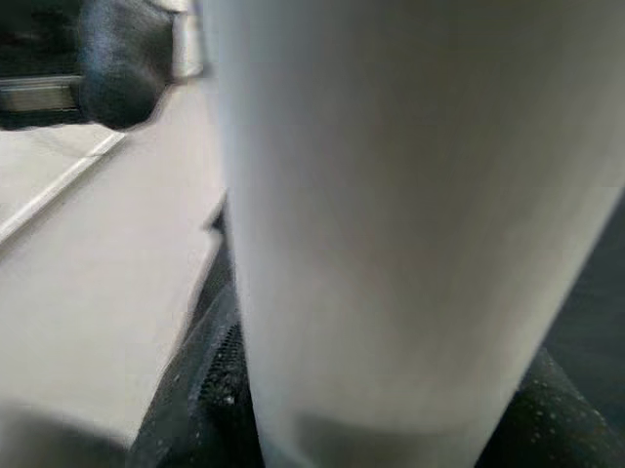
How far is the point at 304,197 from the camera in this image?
0.153 ft

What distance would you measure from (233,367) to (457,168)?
0.145 ft

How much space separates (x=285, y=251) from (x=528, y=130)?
31 millimetres

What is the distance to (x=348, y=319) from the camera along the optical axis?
0.053m

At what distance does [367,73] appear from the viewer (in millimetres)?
39

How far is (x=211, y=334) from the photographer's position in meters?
0.067

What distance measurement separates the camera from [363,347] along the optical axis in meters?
0.055

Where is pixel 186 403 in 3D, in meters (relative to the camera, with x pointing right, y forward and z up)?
(-0.019, 0.059, -0.026)

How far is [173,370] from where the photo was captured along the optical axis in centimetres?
6.3

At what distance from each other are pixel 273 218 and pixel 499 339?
0.036 metres

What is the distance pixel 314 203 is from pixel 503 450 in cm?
4.9

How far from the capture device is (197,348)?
65mm

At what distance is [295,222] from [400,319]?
0.019 metres

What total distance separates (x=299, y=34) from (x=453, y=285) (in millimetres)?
34

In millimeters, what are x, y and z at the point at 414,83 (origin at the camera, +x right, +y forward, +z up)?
(10, 38, 14)

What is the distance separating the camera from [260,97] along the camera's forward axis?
0.044 m

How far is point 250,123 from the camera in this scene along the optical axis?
46mm

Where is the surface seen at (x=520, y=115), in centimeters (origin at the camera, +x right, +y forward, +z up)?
(2.1, 3.9, 1.1)
